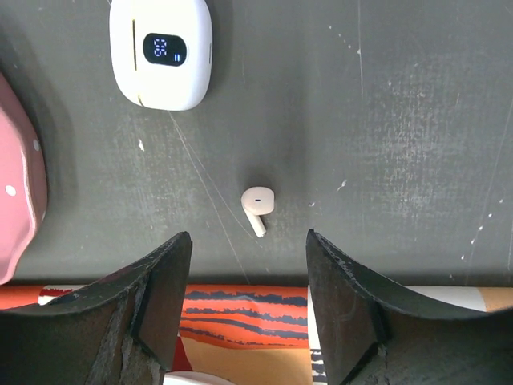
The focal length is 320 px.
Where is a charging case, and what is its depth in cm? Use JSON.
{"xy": [161, 38], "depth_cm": 13.0}
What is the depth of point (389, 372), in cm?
6.3
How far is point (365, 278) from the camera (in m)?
0.090
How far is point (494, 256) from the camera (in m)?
0.172
